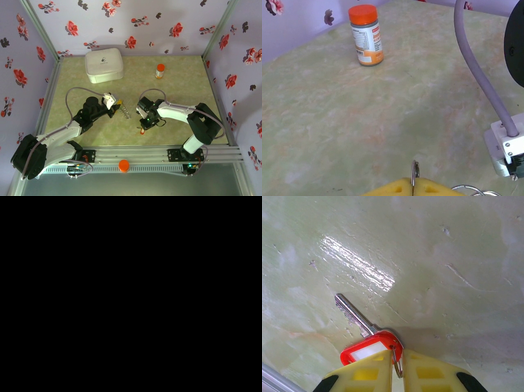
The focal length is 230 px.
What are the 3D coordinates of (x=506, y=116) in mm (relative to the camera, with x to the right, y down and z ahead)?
(80, 13, 157)

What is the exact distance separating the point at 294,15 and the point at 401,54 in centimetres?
28.6

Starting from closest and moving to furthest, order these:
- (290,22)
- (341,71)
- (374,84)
(374,84), (341,71), (290,22)

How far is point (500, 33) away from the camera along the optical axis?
0.544 meters

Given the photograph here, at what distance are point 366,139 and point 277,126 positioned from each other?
0.491 ft

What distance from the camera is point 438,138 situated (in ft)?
1.052

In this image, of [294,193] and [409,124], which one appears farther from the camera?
[409,124]

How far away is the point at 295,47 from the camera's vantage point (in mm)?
579

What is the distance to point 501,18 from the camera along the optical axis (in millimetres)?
608

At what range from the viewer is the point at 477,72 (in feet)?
0.521

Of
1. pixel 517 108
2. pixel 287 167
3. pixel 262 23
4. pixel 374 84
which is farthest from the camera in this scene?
pixel 262 23

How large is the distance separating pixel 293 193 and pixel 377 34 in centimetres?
30.2

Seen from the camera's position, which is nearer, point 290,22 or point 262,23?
point 262,23

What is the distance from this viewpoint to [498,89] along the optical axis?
0.387 m

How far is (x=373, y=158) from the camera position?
0.307m

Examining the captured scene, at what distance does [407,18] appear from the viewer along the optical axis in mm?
662

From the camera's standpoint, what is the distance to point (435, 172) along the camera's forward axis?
280 millimetres

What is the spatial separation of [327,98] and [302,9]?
30.2cm

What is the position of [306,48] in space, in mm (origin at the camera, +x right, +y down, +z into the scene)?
(-206, -119, 571)

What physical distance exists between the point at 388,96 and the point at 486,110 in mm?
162

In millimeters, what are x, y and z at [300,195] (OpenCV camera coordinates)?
(-110, 116, 277)

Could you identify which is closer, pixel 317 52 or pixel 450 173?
pixel 450 173

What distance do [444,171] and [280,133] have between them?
0.251 metres
